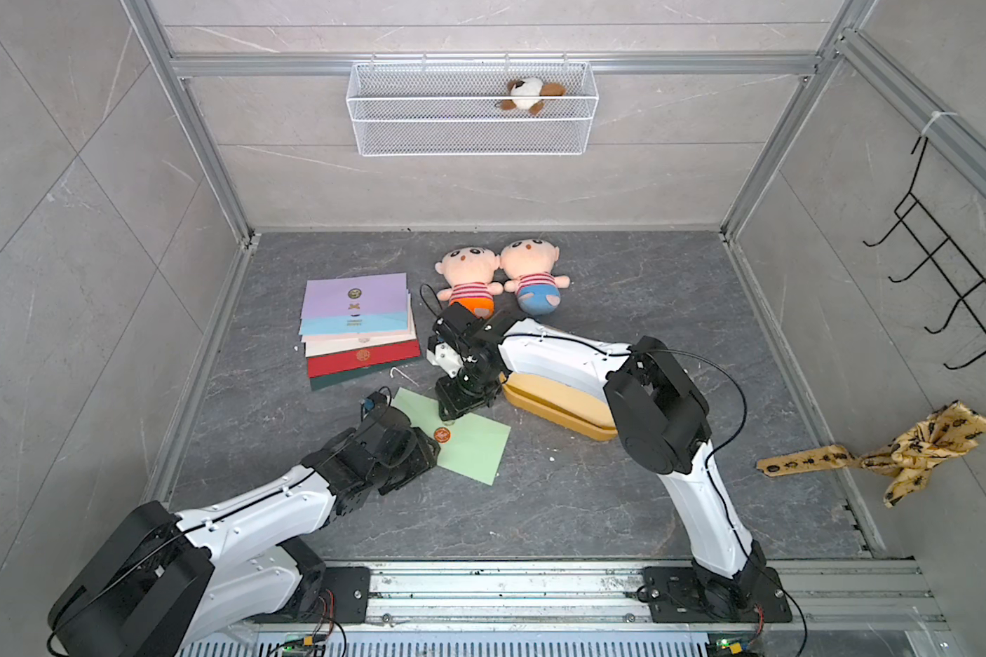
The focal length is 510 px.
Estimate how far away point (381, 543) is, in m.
0.802
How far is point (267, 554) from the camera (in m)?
0.624
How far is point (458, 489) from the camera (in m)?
0.852
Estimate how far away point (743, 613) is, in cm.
68.4
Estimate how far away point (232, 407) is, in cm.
94.8
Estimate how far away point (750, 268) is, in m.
1.220
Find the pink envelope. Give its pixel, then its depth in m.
(359, 334), 1.035 m
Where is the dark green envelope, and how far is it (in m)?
(327, 380), 0.982 m
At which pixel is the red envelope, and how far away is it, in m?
(316, 366), 0.995 m
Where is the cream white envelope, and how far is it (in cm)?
(318, 345), 102.0 cm
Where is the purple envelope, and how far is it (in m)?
(362, 295), 1.111 m
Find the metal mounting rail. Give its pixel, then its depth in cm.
(449, 603), 75.0 cm
